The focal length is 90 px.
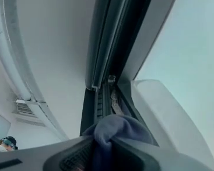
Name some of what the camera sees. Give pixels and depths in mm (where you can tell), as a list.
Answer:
- cloth (107, 134): 96 mm
- frame channel (101, 100)

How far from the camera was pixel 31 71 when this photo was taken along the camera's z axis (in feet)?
0.980

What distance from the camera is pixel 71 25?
21.0cm

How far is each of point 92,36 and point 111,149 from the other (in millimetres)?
158

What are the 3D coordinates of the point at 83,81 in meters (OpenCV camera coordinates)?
(-0.096, -0.015, 0.355)

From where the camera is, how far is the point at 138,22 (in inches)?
4.61

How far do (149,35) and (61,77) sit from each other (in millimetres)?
328

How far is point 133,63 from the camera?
0.172m

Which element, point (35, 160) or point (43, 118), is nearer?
point (35, 160)

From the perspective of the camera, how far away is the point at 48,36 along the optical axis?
0.221 m

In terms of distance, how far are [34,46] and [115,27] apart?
29.2cm

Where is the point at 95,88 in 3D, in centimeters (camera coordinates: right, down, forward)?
(-2.7, 0.7, 19.9)

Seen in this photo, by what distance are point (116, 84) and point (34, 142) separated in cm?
392.7

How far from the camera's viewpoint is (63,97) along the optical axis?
0.420 meters

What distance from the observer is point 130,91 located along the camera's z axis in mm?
208

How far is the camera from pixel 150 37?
13.9 centimetres

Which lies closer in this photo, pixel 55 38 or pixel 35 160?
pixel 35 160
